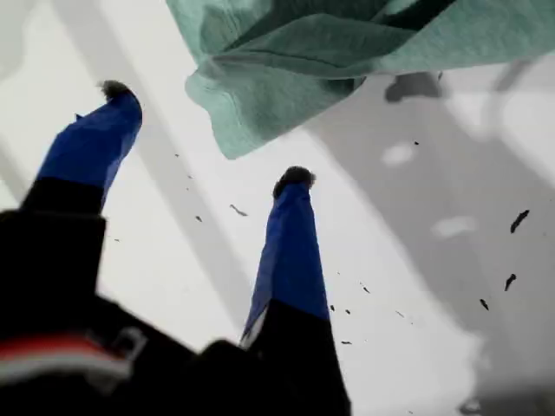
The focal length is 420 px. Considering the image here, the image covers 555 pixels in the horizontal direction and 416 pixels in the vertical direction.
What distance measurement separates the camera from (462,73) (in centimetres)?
14.6

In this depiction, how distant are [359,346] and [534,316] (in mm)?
95

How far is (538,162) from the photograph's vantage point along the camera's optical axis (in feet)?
0.498

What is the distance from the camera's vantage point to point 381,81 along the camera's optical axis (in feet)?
0.522

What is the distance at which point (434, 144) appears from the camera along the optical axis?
0.164 m

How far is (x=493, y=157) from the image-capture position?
157 millimetres

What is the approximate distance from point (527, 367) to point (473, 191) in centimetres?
9.9

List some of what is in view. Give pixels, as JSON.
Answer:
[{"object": "tshirt", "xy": [287, 78]}]

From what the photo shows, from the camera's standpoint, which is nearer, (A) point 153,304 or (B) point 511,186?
(B) point 511,186

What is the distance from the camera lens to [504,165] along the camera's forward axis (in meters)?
0.157

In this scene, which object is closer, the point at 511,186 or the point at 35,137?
the point at 511,186

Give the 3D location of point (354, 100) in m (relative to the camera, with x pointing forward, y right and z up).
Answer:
(0.168, 0.031, 0.043)

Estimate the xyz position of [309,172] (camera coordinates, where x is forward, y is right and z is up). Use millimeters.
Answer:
(197, 16, 16)

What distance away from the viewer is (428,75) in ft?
0.497

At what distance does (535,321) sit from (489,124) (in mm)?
95

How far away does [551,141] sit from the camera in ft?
0.481

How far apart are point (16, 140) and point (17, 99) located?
1.43 inches
